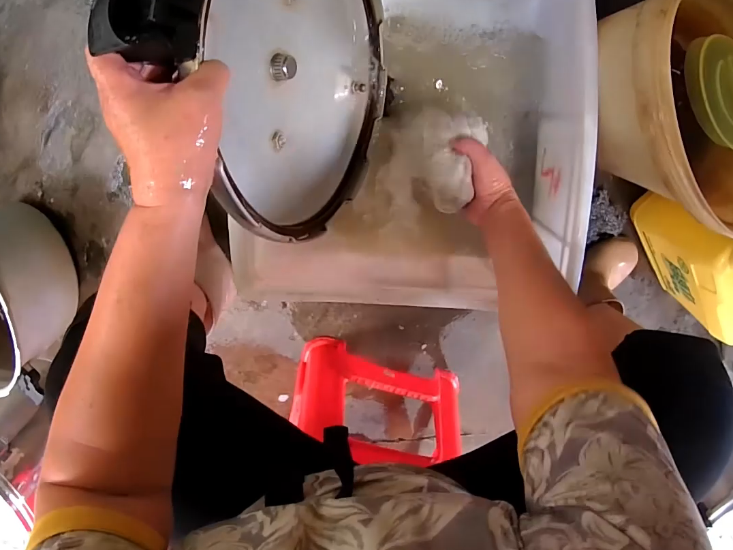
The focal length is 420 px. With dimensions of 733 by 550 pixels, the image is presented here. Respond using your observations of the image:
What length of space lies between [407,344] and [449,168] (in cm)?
37.8

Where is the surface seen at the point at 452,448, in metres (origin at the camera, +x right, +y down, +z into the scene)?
(0.139, 0.262, 0.600)

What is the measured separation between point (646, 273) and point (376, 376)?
0.56 meters

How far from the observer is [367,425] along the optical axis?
830 millimetres

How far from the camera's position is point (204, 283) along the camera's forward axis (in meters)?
0.57

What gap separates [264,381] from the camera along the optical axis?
80.4 centimetres

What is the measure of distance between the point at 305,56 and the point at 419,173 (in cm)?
19.6

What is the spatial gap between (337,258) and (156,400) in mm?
381

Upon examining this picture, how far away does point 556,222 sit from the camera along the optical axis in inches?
21.12

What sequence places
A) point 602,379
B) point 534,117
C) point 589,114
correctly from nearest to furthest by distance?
point 602,379 < point 589,114 < point 534,117

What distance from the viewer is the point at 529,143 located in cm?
61.2

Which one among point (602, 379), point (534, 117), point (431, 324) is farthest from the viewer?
point (431, 324)

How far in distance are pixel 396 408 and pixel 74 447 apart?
0.72m

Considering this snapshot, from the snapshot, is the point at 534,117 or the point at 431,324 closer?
the point at 534,117

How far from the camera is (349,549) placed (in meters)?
0.20

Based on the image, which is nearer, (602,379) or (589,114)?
(602,379)

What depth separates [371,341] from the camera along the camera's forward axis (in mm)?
760

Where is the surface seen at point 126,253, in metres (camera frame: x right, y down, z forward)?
(-0.139, -0.017, 0.216)

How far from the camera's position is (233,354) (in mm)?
773

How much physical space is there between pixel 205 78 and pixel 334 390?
1.698ft

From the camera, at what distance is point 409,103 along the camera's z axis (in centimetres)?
55.7

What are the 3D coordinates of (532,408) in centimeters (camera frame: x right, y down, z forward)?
(13.0, 9.7, 29.3)

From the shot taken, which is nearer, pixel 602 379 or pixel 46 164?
pixel 602 379
